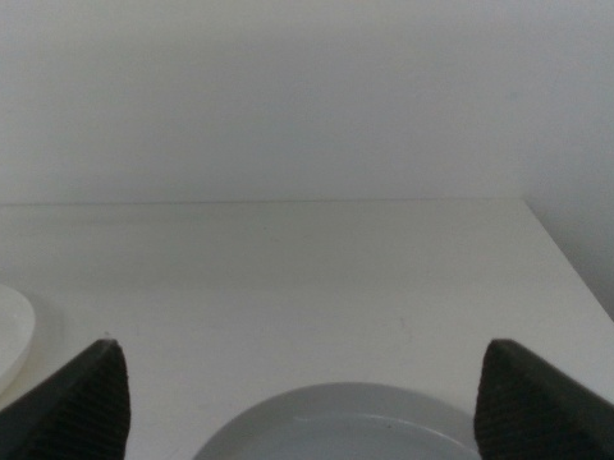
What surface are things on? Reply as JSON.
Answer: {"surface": "plain, pale flat surface"}
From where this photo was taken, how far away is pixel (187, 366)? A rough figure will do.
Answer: approximately 396 mm
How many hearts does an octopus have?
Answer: An octopus has three hearts.
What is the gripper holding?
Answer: The gripper isn't holding anything.
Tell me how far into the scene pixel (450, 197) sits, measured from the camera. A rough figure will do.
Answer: approximately 660 mm
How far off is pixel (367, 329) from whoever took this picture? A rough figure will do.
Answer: approximately 437 mm
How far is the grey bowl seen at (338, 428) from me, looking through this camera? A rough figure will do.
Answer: approximately 343 mm
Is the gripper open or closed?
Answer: The gripper is open.
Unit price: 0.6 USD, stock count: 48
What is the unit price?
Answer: The unit price is 0.6 USD.
